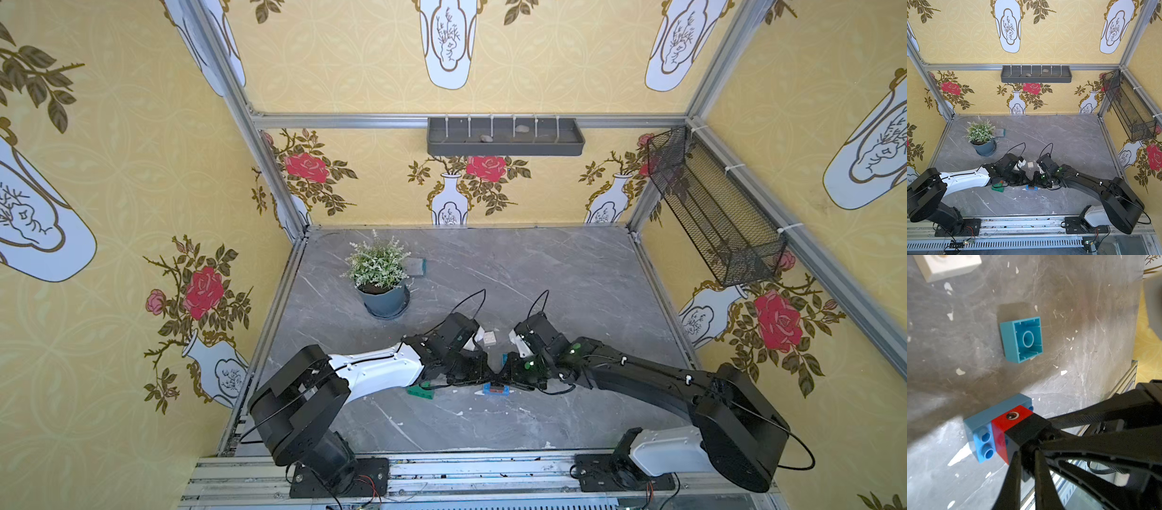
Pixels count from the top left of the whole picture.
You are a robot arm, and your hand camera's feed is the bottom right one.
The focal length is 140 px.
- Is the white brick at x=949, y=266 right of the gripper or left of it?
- Left
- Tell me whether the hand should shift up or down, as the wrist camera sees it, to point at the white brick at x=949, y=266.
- Up
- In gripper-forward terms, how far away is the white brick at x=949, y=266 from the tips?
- About 34 mm
